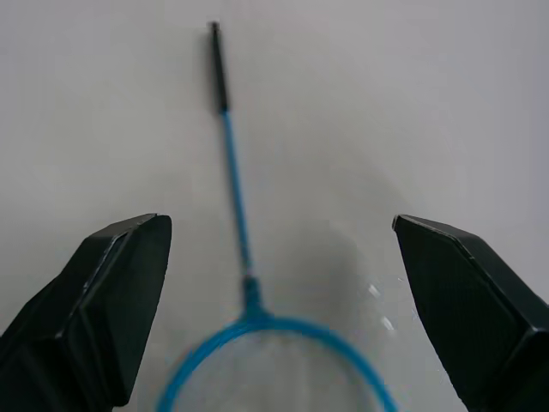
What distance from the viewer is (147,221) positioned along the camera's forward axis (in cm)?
8.2

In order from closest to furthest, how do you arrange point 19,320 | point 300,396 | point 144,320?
point 19,320 → point 144,320 → point 300,396

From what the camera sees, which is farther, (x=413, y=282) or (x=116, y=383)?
(x=413, y=282)

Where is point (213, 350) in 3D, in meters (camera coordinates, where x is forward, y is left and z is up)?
(0.108, 0.018, -0.047)

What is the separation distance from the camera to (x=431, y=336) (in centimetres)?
8.0

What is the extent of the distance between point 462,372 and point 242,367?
2.56 inches

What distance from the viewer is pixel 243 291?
4.48 inches

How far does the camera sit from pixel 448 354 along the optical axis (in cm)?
7.3

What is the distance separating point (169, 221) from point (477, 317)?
0.265 feet

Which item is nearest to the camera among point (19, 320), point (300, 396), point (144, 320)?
point (19, 320)

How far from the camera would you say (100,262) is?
64 millimetres

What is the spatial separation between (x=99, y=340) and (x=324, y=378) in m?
0.075

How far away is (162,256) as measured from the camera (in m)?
0.093

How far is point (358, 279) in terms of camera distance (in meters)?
0.116

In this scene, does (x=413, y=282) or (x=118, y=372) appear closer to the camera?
(x=118, y=372)

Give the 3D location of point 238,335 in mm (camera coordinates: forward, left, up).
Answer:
(110, 11, -42)

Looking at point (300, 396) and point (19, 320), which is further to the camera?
point (300, 396)

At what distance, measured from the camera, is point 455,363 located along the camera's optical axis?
7.0 centimetres

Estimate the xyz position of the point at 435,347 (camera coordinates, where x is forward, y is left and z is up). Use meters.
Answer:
(0.078, -0.039, -0.033)

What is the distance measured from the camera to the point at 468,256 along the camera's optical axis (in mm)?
67

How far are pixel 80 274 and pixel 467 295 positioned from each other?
0.246 ft

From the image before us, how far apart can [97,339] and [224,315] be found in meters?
0.054
